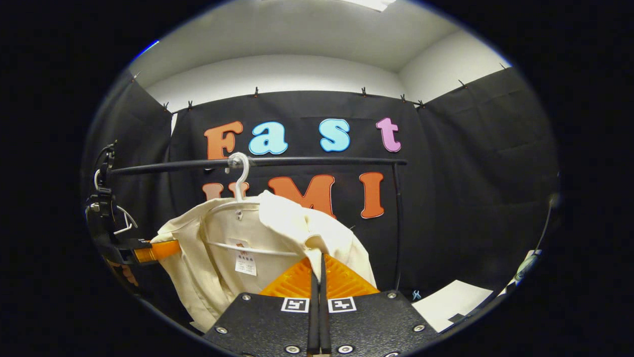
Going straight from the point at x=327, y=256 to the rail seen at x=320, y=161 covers 247 millimetres.
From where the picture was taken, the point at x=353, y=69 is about 1610 millimetres away.
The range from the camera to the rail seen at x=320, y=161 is 347 millimetres.
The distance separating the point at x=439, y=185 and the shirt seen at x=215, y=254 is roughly 1518 millimetres.
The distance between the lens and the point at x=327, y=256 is 134 millimetres.
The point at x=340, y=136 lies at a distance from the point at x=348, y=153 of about 140 millimetres.
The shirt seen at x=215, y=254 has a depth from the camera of 272 millimetres.
